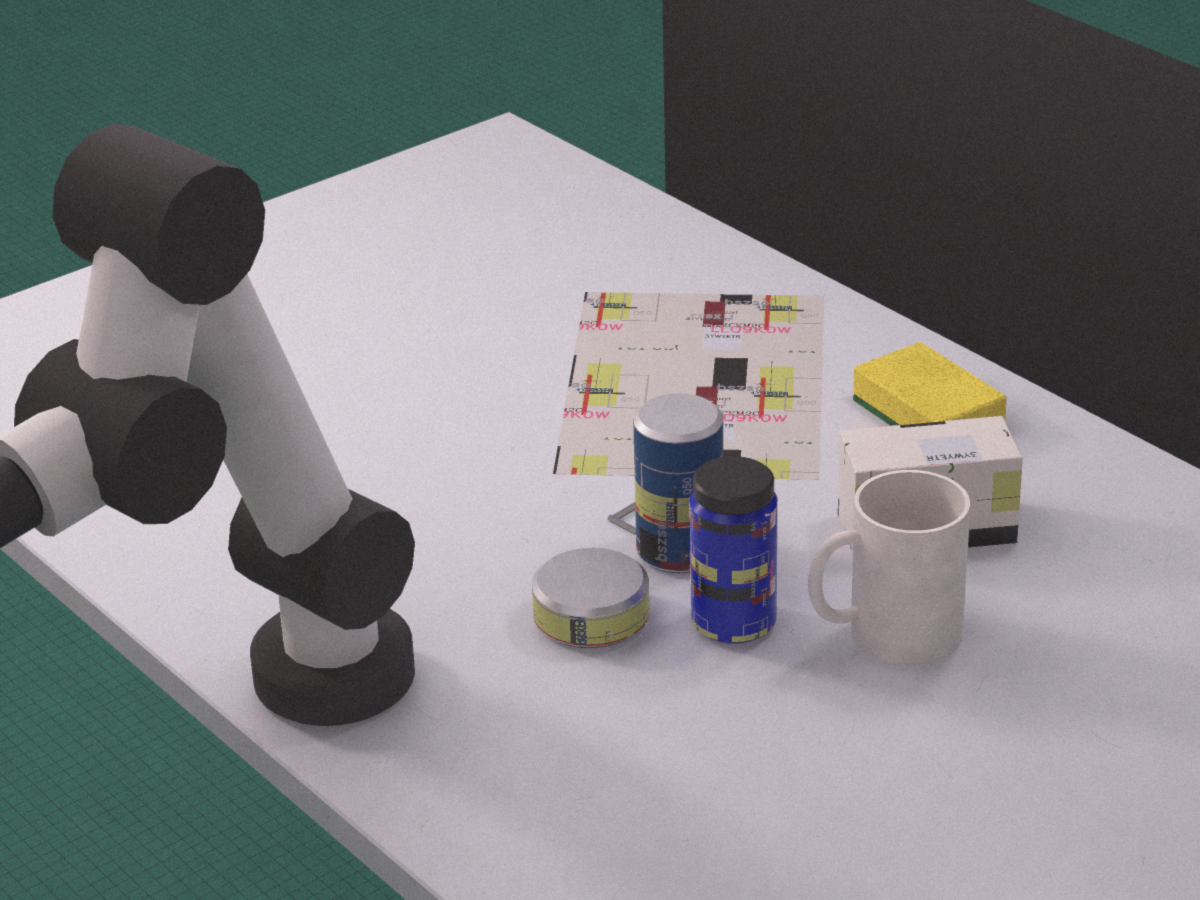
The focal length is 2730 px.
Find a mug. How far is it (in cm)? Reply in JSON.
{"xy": [903, 567], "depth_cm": 189.5}
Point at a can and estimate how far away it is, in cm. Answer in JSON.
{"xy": [669, 473], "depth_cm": 199.2}
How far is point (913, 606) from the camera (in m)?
1.91
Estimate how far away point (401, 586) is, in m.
1.89
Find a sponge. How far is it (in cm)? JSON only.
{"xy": [923, 389], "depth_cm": 219.4}
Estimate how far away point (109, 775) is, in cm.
312.0
